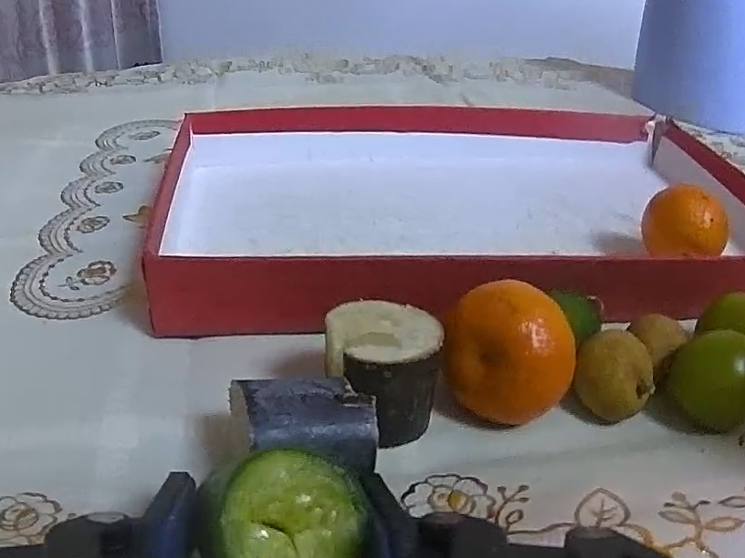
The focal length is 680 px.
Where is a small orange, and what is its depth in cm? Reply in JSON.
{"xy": [507, 339], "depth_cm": 19.4}
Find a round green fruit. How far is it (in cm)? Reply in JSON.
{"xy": [715, 380], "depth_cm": 19.0}
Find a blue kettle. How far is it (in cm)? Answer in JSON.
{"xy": [715, 63], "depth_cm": 50.2}
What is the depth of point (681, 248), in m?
0.268
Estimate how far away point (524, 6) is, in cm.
107.3
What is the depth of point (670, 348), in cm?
21.2
